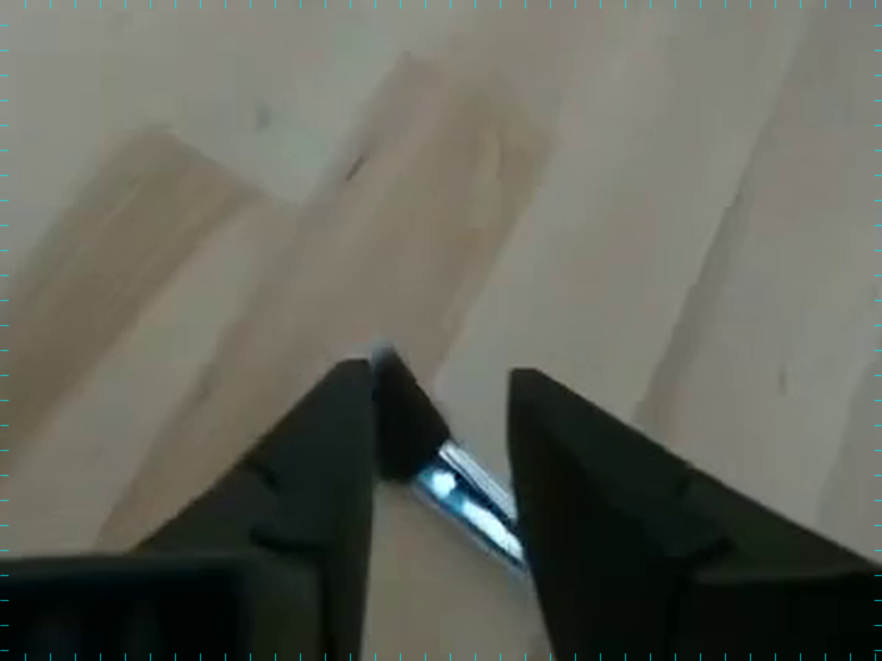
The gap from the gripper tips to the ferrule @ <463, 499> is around 0.061 meters.
